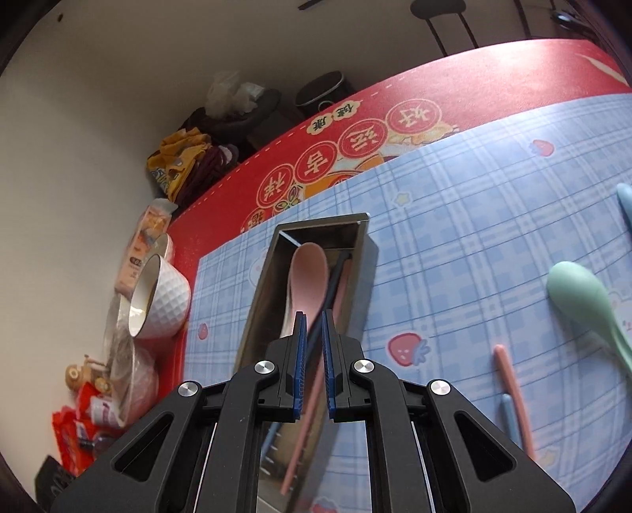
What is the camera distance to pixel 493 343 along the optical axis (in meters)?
0.118

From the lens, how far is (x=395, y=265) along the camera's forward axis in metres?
0.187

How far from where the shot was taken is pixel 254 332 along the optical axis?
7.84 inches

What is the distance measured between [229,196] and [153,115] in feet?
2.857

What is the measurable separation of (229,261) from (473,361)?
31.4 centimetres

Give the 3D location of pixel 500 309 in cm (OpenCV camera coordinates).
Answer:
(12.5, 3.1, 12.4)

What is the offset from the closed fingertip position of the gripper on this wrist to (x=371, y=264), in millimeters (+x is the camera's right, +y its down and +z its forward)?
(45, -35, 56)

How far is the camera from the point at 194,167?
637mm

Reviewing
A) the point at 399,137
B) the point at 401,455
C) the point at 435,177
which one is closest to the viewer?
the point at 401,455

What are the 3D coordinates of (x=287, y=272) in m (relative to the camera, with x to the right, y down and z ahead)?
(-0.022, 0.010, 0.231)

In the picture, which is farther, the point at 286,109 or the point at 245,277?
the point at 286,109

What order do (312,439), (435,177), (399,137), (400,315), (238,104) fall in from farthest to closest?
(238,104)
(399,137)
(435,177)
(400,315)
(312,439)

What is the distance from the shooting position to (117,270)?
1.910 feet

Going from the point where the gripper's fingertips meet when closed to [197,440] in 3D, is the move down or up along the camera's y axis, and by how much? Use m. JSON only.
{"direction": "down", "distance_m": 0.018}

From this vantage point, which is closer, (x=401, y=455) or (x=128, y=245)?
(x=401, y=455)

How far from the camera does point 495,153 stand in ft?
0.526

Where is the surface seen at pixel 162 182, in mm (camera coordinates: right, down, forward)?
(-538, -288, 729)

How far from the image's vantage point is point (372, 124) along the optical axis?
276 millimetres

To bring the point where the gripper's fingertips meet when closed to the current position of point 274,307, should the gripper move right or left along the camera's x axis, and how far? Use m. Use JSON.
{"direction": "left", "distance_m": 0.034}

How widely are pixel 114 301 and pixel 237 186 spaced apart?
17.68 inches

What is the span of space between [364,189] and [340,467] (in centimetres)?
25.5

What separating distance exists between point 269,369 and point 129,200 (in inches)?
35.16

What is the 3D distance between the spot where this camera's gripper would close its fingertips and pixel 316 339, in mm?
71

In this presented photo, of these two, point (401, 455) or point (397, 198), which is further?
point (397, 198)

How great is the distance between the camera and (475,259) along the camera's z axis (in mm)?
148

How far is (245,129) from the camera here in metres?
0.761

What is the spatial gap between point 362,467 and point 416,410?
12.1cm
